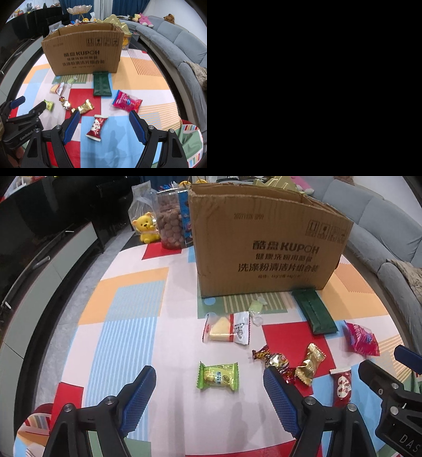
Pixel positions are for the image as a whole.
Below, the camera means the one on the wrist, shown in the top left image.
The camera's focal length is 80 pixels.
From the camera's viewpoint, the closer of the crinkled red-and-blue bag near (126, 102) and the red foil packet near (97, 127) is the red foil packet.
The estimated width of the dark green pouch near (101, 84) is 5cm.
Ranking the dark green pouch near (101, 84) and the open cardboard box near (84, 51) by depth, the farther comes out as the dark green pouch.
